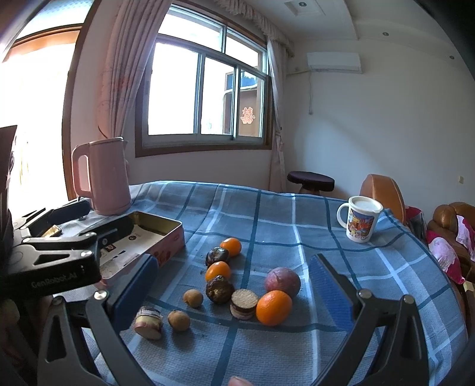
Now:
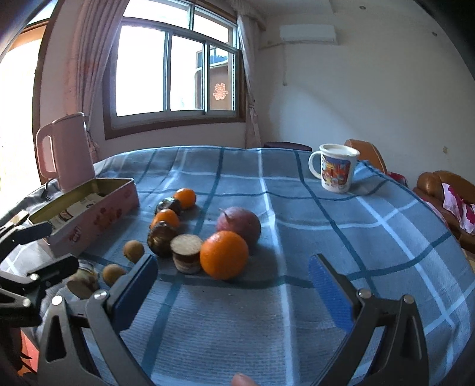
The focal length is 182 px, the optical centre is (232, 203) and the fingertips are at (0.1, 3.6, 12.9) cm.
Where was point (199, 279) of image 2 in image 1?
[250, 324]
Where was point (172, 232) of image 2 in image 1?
[230, 286]
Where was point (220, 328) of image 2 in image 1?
[269, 361]
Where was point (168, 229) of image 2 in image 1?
[226, 283]
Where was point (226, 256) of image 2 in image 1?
[279, 311]
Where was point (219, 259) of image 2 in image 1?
[273, 313]
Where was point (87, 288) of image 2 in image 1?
[156, 332]
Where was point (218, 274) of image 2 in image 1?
[269, 322]
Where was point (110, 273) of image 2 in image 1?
[177, 320]
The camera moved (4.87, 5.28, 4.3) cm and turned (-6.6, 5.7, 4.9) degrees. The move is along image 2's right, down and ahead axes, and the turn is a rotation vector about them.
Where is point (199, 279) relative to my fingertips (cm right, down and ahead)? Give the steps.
Same point in image 1: (250, 324)
Lens distortion: too large to triangulate
Depth: about 16.6 cm
Right of the camera: about -3.2 cm
Down from the camera: about 7.5 cm
From the fingertips = (right, down, depth) - fingertips = (-3.2, 7.5, 16.6) - (0.1, 3.6, 12.9) = (-3.3, 3.9, 3.7) cm
Would closing now pinch that exact spot? no
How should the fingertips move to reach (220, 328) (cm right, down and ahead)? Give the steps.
Same point in image 1: (269, 361)
Lens distortion: too large to triangulate
Depth: about 11.8 cm
Right of the camera: about -0.9 cm
Down from the camera: about 9.8 cm
From the fingertips = (right, down, depth) - fingertips = (-0.9, 9.8, 11.8) - (0.1, 3.6, 12.9) = (-1.0, 6.2, -1.1) cm
Would closing now pinch that exact spot? no
